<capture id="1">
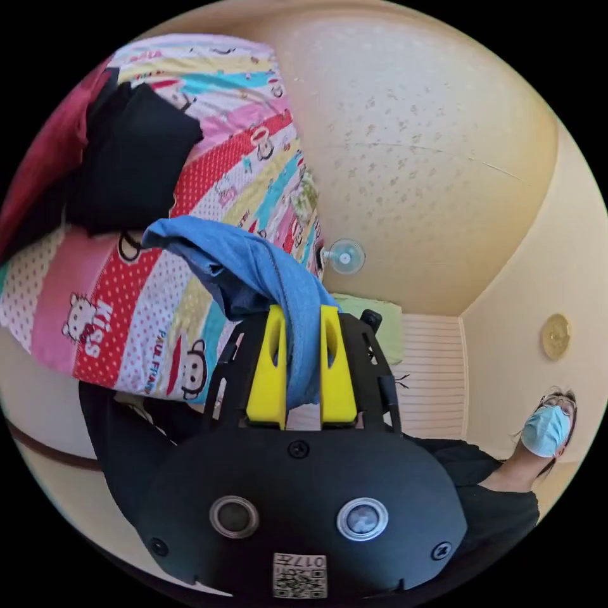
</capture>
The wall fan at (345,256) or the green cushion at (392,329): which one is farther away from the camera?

The green cushion.

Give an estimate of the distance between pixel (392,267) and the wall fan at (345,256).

0.72 m.

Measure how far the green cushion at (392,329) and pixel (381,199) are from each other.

1.71 m.

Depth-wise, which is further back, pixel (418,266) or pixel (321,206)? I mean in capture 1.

Pixel (418,266).

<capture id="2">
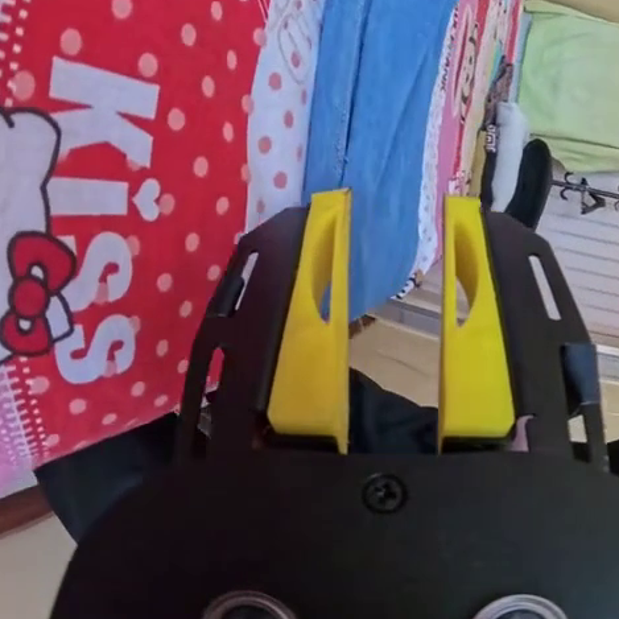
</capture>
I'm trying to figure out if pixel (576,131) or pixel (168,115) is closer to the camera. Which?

Pixel (168,115).

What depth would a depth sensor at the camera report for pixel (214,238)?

0.21 m.

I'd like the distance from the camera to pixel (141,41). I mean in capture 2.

0.12 m.

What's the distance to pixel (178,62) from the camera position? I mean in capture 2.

0.14 m.

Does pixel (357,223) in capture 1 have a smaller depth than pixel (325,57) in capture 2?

No.

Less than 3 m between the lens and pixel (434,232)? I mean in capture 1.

Yes.

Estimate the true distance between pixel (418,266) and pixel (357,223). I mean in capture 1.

0.90 m.

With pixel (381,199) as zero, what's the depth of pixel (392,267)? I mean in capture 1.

0.66 m.

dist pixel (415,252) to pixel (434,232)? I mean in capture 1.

0.31 m.

